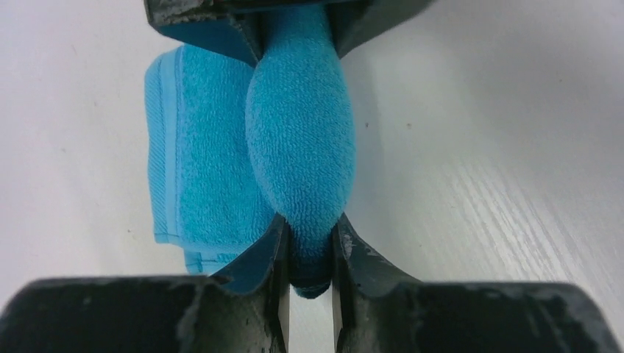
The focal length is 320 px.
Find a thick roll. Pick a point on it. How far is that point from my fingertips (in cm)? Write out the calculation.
Where the fingertips would meet: pixel (312, 217), depth ≈ 14.9 cm
Thick roll: pixel (299, 139), depth ≈ 11.7 cm
Ahead = object depth − fingertip depth = 11.7 − 14.9 = -3.2 cm
Right of the fingertips ≈ -0.4 cm
Down from the fingertips ≈ -3.3 cm
Distance = √(ahead² + right² + down²) = √((-3.2)² + (-0.4)² + (-3.3)²) = 4.6 cm
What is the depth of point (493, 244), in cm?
14.3
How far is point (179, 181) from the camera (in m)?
0.16
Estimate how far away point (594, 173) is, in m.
0.13
